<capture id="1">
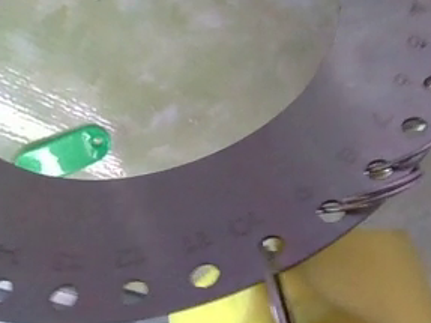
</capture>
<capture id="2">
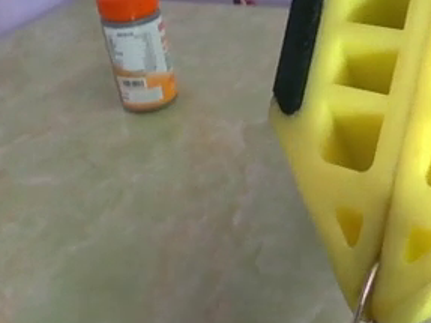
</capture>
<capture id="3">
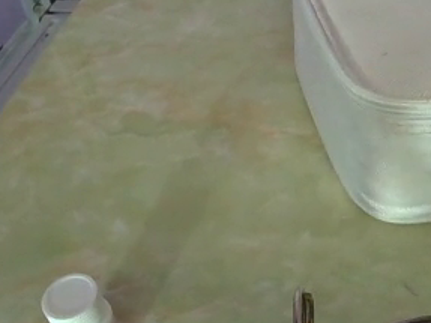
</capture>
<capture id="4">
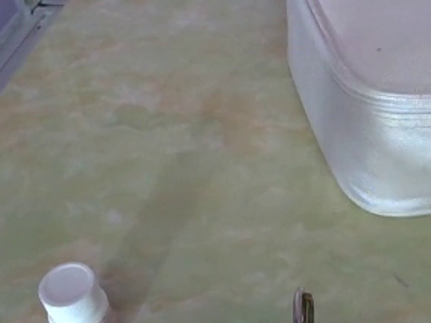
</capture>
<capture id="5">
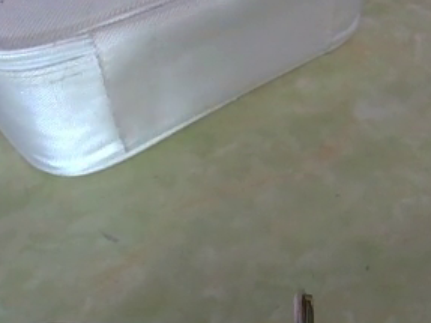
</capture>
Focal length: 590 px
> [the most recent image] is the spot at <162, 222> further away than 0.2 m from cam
yes
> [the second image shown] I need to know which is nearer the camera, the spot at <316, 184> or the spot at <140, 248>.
spot at <316, 184>
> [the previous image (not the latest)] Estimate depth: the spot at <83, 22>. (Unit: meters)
0.563
